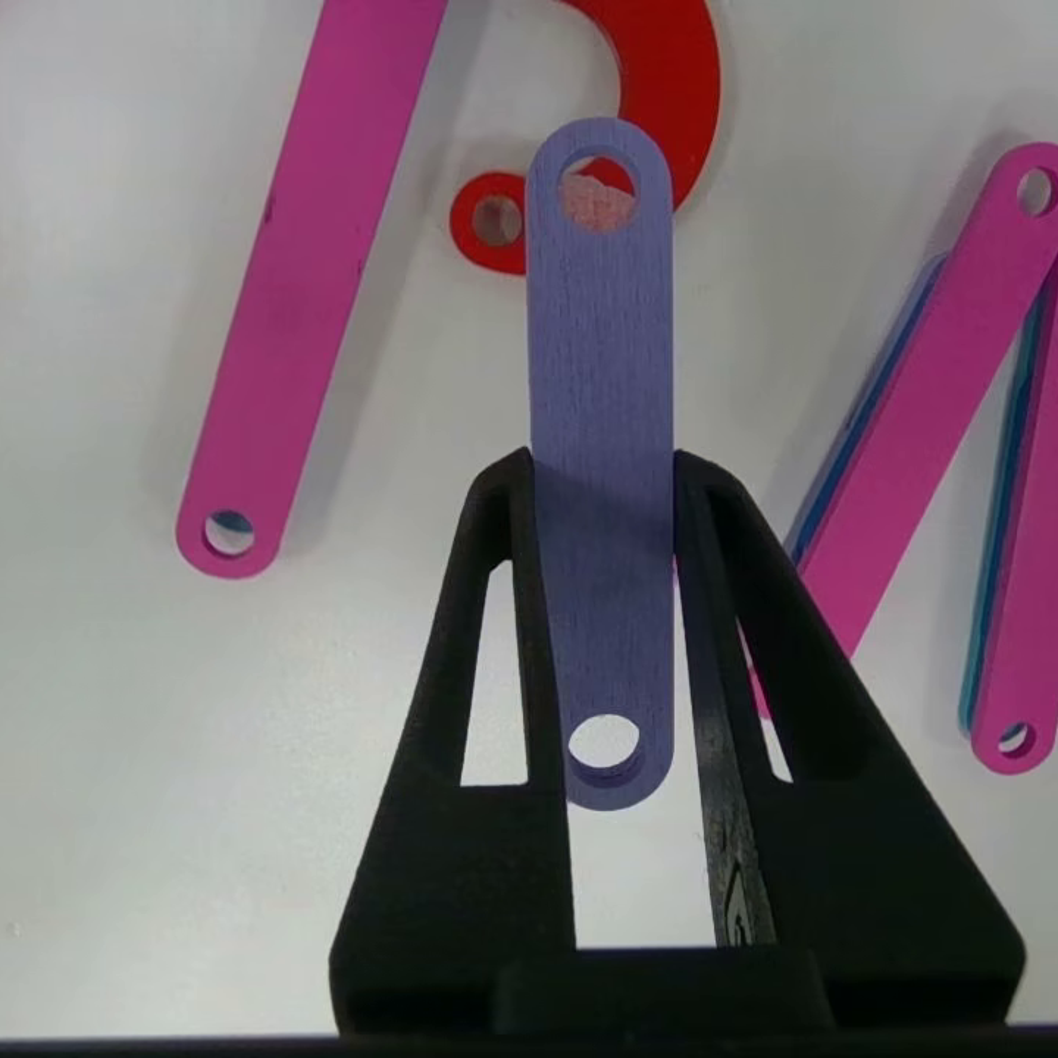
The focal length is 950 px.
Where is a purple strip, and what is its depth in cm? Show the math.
Pixel: (598, 368)
Edges: (533, 464), (671, 463)
Apparent span = √((671 − 533)² + (464 − 463)²) = 138 px
Physical span ≈ 1.8 cm
Depth = focal length × physical span ÷ apparent span = 950 × 1.8 ÷ 138 = 12.4 cm
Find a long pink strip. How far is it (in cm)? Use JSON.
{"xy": [312, 279], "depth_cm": 17.2}
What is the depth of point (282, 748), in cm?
20.5
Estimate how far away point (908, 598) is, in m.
0.219
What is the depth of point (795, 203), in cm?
19.2
